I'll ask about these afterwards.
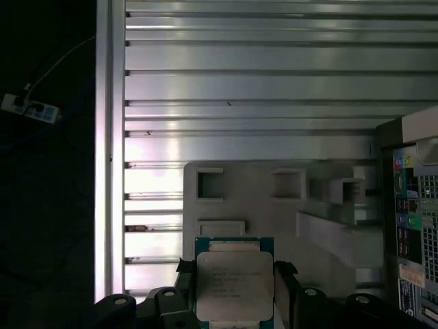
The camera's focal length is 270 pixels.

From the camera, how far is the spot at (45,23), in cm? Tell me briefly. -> The spot at (45,23) sits 118.0 cm from the camera.
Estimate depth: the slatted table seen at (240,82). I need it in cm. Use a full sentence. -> The distance between the camera and the slatted table seen at (240,82) comes out to 35.4 cm.
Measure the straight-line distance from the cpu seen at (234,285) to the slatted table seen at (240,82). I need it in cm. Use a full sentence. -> From the cpu seen at (234,285) to the slatted table seen at (240,82) it is 27.2 cm.
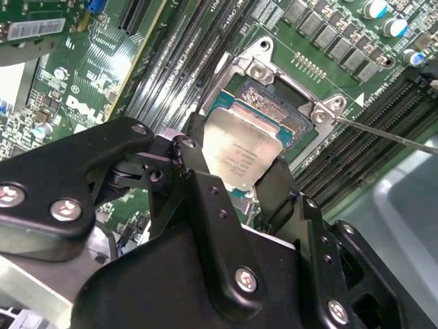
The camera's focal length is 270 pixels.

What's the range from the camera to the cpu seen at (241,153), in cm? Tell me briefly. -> The depth of the cpu seen at (241,153) is 15.1 cm.
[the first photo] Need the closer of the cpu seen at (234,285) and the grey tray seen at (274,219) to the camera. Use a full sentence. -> Looking at the cpu seen at (234,285) and the grey tray seen at (274,219), the camera sits closer to the cpu.
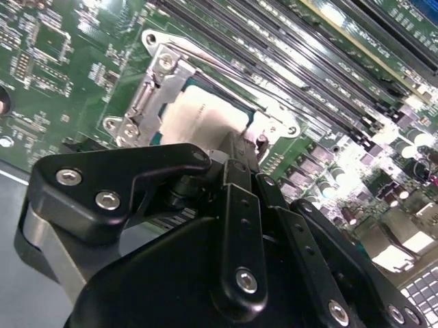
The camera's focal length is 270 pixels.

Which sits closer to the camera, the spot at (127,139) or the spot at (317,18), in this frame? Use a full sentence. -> Of the spot at (317,18) and the spot at (127,139), the one nearer the lens is the spot at (317,18).
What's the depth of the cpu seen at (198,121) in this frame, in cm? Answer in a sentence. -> The distance between the camera and the cpu seen at (198,121) comes out to 15.6 cm.
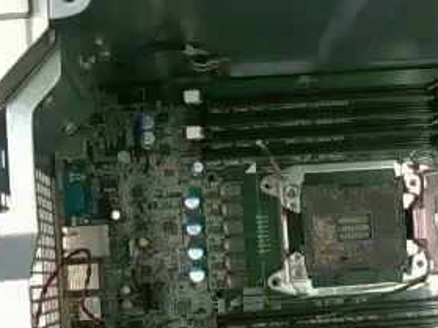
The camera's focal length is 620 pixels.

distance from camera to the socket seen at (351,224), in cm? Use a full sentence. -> The picture puts the socket seen at (351,224) at a depth of 35.8 cm.
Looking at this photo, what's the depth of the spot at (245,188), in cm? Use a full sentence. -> Along the camera's viewing axis, the spot at (245,188) is 36.1 cm out.
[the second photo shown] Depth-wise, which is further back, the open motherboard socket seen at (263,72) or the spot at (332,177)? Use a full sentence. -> Seen from the camera, of the open motherboard socket seen at (263,72) and the spot at (332,177) the further one is the spot at (332,177).
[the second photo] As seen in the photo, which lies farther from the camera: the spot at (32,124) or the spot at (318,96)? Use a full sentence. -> Of the spot at (32,124) and the spot at (318,96), the more remote from the camera is the spot at (32,124).
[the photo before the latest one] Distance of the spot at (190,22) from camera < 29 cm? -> yes
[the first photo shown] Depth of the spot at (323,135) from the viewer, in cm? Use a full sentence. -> Measured from the camera, the spot at (323,135) is 35.6 cm away.
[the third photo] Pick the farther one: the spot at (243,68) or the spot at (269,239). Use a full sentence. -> Of the two, the spot at (243,68) and the spot at (269,239), the farther is the spot at (243,68).
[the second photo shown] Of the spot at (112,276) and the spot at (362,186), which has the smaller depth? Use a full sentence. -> The nearer to the camera, of the spot at (112,276) and the spot at (362,186), is the spot at (112,276).
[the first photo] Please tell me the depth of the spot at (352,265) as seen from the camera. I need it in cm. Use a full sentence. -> Relative to the camera, the spot at (352,265) sits at a depth of 20.3 cm.
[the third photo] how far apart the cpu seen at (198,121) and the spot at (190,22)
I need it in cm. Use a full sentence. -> The vector from the cpu seen at (198,121) to the spot at (190,22) has a length of 5.2 cm.
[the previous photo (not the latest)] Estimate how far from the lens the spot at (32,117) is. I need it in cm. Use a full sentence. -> Along the camera's viewing axis, the spot at (32,117) is 16.4 cm out.
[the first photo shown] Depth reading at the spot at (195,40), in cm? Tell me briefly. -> The spot at (195,40) is at a depth of 35.6 cm.
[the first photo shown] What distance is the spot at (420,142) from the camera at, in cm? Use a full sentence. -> The distance from the camera to the spot at (420,142) is 29.4 cm.
